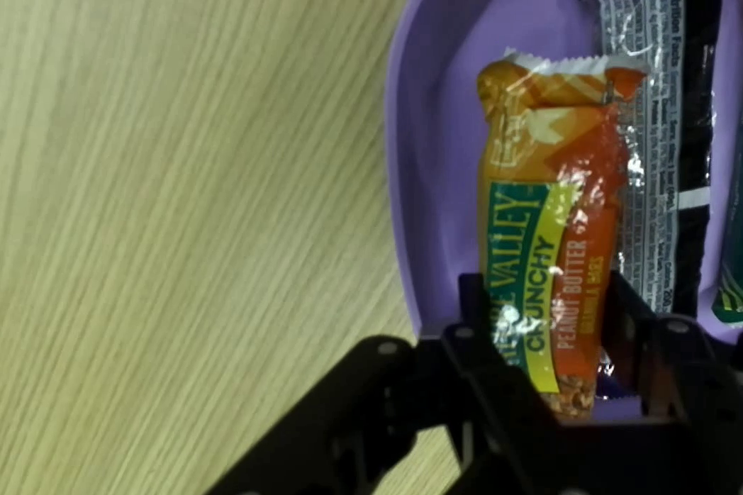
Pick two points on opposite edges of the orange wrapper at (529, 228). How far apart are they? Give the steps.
True span ≈ 3.9 cm
Opposite edges: (478, 220), (615, 242)
Span in the image = √((615 − 478)² + (242 − 220)²) = 139 px
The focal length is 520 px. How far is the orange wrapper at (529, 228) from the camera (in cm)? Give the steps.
Distance = focal length × true span ÷ span in the image = 520 × 3.9 ÷ 139 = 14.6 cm
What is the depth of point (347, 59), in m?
0.17
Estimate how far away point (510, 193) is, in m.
0.14
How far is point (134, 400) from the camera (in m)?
0.21
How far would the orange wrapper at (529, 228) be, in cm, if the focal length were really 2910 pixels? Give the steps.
Distance = focal length × true span ÷ span in the image = 2910 × 3.9 ÷ 139 = 81.6 cm
